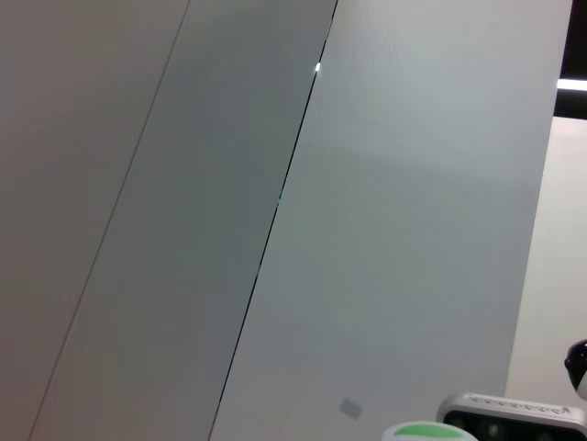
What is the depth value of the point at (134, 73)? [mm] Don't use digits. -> Five hundred thirty-four millimetres.
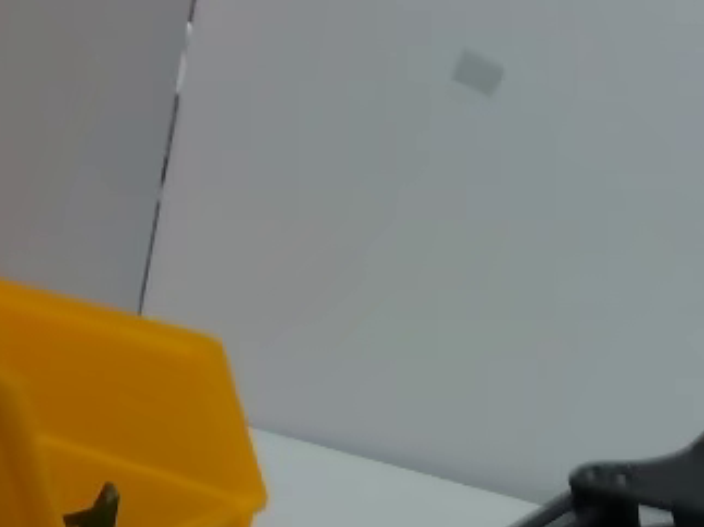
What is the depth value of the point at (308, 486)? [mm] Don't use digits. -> Seven hundred ninety-eight millimetres.
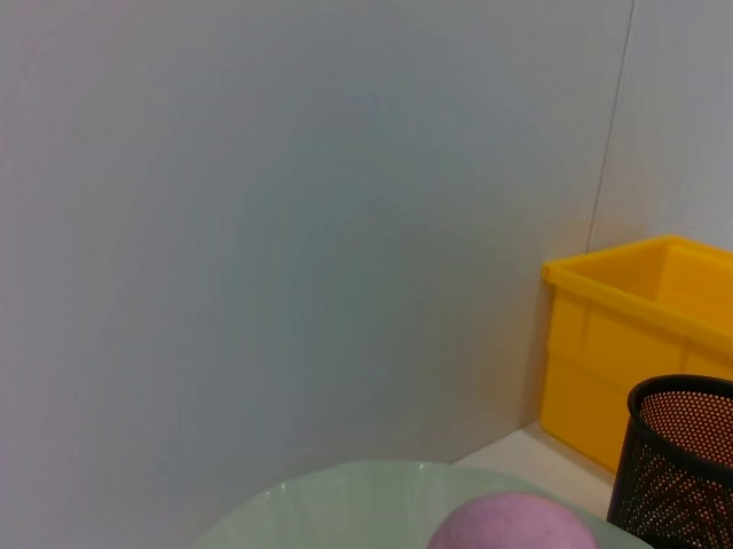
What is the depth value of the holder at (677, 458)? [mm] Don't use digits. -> Two hundred eighty-three millimetres.
